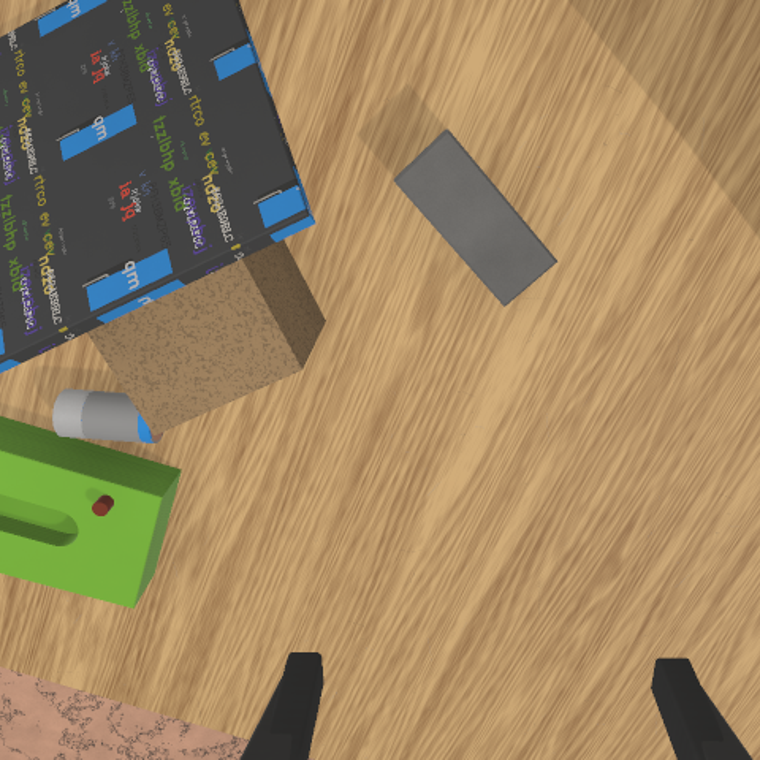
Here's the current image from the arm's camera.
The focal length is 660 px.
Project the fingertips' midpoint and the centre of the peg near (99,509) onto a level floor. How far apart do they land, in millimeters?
196 mm
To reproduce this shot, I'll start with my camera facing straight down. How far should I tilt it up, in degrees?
20°
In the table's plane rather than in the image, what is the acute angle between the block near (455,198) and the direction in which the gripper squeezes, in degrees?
48°
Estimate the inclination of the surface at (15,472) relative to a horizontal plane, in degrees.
0°
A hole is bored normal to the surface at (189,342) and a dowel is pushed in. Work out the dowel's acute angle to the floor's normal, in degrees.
0°
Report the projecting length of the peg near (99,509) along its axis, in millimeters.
8 mm
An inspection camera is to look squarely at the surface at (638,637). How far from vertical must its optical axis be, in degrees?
0°
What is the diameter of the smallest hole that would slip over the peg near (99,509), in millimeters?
8 mm
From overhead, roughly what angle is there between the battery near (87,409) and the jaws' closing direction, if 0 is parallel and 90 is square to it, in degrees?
5°
